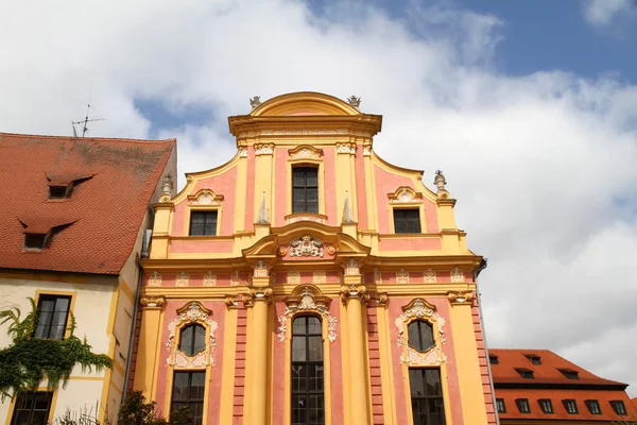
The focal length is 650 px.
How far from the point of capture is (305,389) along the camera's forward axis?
1778 centimetres

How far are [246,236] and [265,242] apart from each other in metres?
1.17

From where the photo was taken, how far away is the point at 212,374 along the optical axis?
17953 mm

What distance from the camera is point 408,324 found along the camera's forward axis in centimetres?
1873

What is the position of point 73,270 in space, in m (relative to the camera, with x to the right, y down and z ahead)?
(-6.47, 1.53, 17.14)

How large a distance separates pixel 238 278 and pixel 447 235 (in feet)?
21.3

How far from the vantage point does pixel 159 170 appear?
73.4ft

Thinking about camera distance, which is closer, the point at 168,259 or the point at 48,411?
the point at 48,411

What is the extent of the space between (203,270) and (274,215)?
284 cm

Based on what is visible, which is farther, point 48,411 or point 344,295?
point 344,295

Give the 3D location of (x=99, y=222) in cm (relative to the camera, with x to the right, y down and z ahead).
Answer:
(-655, 30, 1938)

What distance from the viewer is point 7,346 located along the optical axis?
629 inches

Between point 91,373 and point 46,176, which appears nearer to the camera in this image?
point 91,373

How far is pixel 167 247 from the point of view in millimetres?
19828

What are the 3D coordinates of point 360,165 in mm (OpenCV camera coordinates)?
(1398, -1575, 21609)

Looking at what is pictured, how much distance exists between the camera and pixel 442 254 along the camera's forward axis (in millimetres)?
19578

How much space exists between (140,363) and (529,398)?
25.3m

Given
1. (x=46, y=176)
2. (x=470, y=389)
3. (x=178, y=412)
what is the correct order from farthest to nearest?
(x=46, y=176)
(x=470, y=389)
(x=178, y=412)

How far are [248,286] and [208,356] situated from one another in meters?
2.27

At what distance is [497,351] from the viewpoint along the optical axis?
40.0 metres

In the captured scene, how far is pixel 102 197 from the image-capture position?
20.7m

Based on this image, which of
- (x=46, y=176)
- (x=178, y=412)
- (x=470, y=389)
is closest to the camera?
(x=178, y=412)

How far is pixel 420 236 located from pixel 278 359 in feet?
19.0
